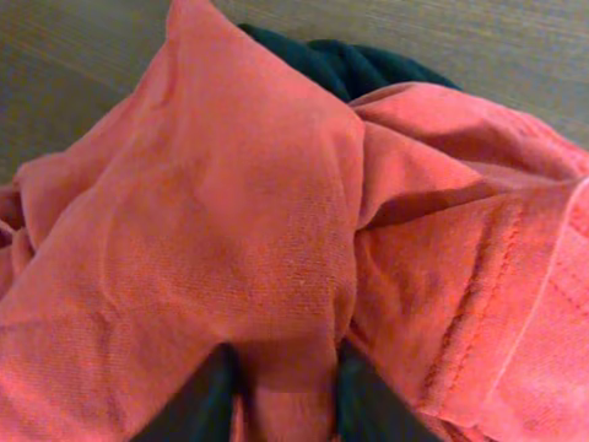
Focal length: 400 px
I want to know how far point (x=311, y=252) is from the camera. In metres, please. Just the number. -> 0.091
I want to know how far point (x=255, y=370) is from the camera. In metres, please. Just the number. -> 0.092
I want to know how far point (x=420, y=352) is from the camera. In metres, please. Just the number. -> 0.101
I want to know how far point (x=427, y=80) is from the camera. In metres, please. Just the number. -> 0.175
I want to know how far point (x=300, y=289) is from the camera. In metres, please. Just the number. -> 0.090
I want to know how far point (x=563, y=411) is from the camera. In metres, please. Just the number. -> 0.109
